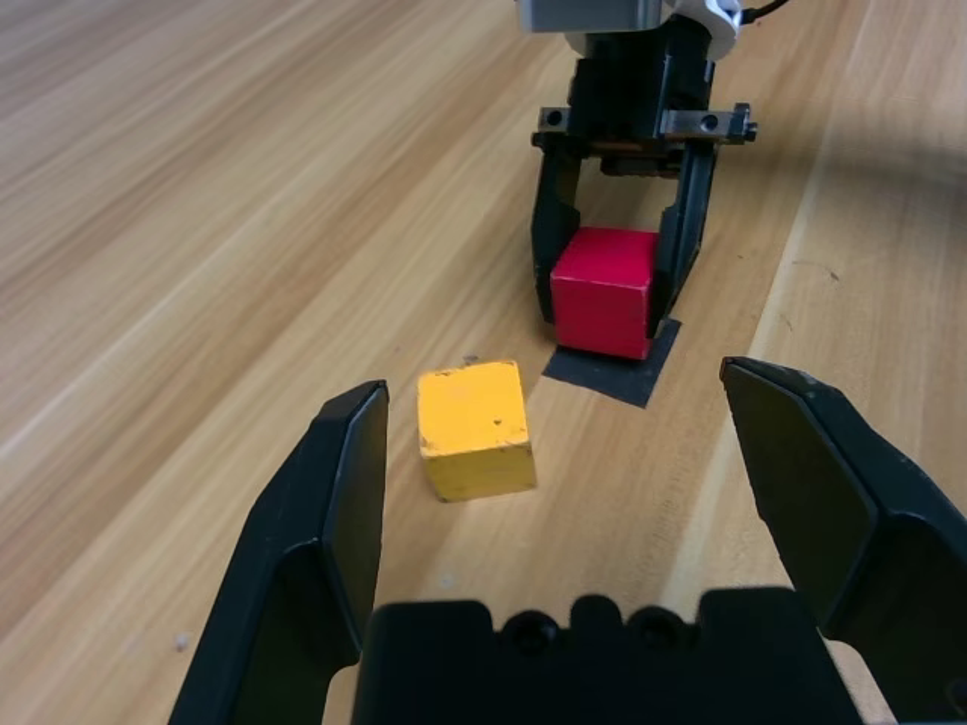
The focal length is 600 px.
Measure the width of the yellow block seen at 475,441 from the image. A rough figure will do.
About 4 cm, judging by the image.
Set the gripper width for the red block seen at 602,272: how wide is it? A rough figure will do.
I'd estimate 4 cm.
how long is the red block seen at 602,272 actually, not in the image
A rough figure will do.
around 5 cm
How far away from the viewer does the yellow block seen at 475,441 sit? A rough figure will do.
About 22 cm.
